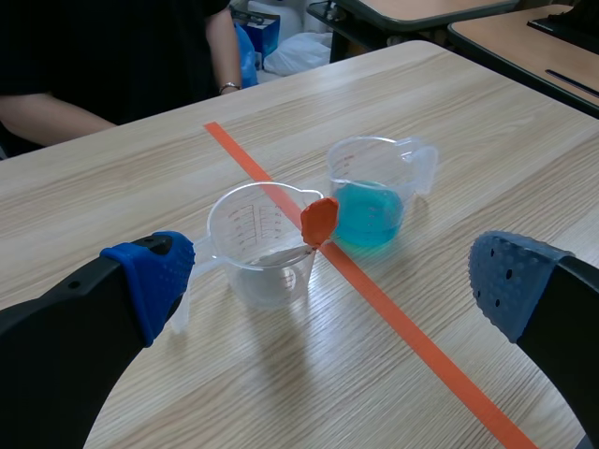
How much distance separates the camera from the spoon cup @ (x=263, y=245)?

0.379 meters

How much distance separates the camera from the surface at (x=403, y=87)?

0.640 meters

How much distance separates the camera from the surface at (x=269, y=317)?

0.337 meters

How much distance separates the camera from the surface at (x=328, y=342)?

0.323 meters

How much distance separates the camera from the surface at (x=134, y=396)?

0.286 meters

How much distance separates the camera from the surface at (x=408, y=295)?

0.359 meters

